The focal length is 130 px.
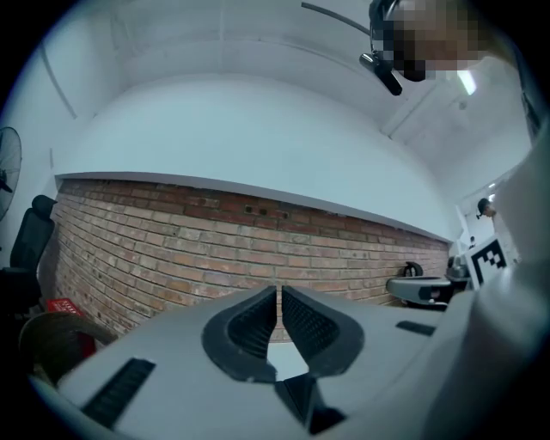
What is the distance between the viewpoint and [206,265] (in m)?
0.513

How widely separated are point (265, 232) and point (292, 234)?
14.0 cm

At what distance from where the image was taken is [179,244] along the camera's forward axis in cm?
51.2

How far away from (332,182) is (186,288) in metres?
0.872

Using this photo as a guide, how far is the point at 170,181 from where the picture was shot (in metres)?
0.529

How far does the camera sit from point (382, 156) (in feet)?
3.100

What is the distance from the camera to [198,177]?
1.648ft

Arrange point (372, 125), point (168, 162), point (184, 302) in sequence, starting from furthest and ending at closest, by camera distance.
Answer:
point (372, 125) → point (168, 162) → point (184, 302)

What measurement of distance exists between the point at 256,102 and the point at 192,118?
1.648ft

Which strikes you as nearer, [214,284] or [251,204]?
[214,284]

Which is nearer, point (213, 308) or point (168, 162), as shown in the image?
point (213, 308)

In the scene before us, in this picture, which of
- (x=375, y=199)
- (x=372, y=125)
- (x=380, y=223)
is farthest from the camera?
(x=372, y=125)

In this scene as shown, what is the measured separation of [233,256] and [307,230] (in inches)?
15.42

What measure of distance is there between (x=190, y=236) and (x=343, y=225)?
83.3cm

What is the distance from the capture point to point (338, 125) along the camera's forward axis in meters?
0.927

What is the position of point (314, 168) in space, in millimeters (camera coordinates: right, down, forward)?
(210, -279, 654)

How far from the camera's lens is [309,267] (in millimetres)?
608

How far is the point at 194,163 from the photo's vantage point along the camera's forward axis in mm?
517

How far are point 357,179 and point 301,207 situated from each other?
1.379 ft

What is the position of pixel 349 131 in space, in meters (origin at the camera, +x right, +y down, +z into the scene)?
(0.663, -0.810, 0.939)

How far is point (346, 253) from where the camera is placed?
2.218ft

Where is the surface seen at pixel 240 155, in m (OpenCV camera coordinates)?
(-0.175, -0.316, 0.581)
